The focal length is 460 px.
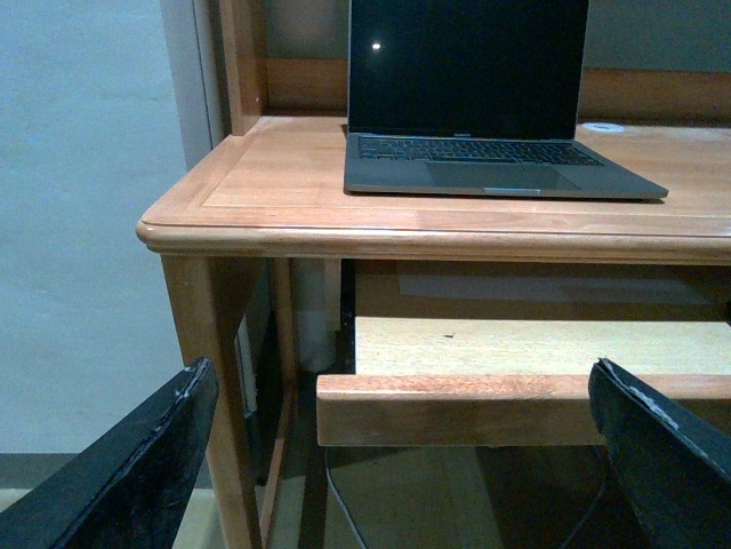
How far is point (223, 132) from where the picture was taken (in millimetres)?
647

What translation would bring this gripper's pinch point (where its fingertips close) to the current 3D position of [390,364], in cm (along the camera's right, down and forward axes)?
(0.9, 3.8, 22.3)

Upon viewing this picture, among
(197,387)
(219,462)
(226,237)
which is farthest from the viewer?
(219,462)

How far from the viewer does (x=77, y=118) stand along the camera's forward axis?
0.552m

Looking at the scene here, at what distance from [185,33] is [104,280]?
0.356 metres

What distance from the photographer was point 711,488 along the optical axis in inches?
2.74

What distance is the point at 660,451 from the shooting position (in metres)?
0.079

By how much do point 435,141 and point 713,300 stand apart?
334 mm

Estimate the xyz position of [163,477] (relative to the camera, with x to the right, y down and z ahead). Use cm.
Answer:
(-3.5, 3.4, 7.9)

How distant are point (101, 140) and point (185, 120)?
4.18 inches

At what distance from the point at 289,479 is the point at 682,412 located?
96.5 cm

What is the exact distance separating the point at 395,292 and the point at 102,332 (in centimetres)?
52.6

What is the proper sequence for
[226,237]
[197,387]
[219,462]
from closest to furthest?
[197,387] → [226,237] → [219,462]

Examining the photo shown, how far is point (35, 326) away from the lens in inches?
27.24

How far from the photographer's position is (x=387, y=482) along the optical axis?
946 mm

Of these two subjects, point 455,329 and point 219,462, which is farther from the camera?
point 219,462

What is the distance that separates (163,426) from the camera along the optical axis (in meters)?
0.077

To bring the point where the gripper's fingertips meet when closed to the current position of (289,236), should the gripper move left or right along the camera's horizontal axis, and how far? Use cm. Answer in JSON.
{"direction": "left", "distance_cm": 6.5}

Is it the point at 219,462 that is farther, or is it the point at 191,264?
the point at 219,462

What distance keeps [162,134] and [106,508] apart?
59.0 cm

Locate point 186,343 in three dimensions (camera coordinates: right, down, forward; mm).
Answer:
(-157, 55, 401)

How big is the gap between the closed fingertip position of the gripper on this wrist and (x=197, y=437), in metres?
0.045

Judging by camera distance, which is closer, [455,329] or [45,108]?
[455,329]

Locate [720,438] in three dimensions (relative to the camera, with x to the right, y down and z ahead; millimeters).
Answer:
(58, 26, 74)

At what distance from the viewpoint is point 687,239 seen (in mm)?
351

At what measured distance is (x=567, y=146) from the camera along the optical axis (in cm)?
56.5

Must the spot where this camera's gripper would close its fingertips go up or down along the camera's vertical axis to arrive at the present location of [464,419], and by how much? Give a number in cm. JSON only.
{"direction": "down", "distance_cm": 6.2}
